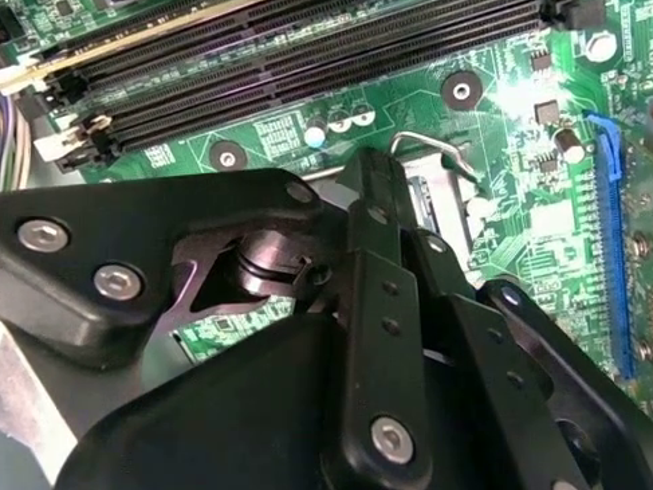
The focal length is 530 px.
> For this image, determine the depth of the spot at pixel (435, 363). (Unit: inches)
around 3.7 inches
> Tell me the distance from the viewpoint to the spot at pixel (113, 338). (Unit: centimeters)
around 7.2 centimeters
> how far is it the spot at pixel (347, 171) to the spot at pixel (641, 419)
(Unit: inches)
around 3.6 inches
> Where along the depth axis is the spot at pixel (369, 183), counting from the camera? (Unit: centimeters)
around 13.4 centimeters
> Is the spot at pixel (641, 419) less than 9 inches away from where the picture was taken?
yes
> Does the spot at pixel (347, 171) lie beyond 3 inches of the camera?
yes
